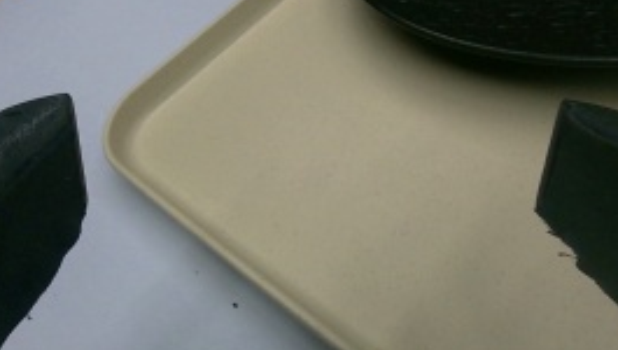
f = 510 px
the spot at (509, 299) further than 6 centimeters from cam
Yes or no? yes
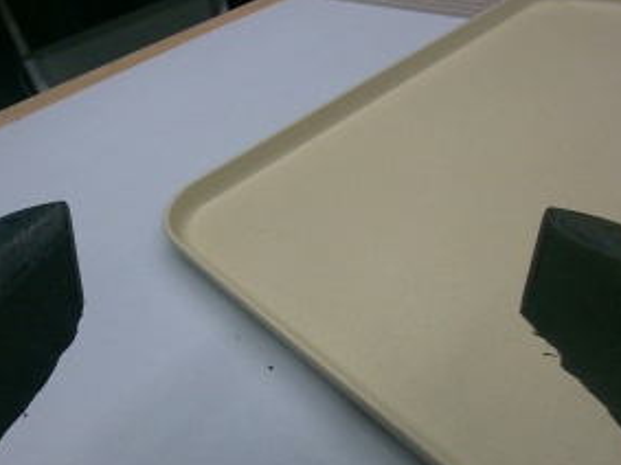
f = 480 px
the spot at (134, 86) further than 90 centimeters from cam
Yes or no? no
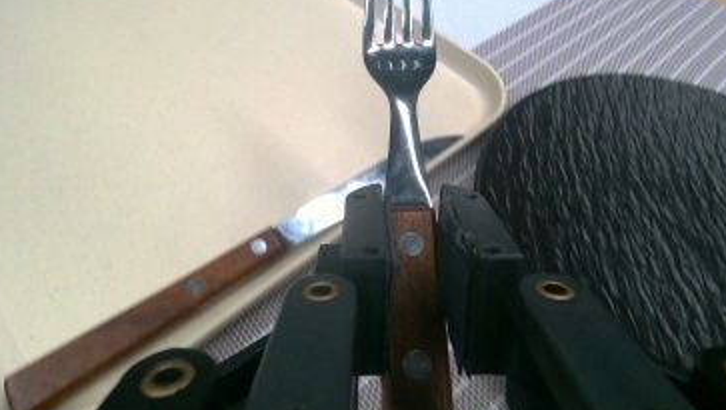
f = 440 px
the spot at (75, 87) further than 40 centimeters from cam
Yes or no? no
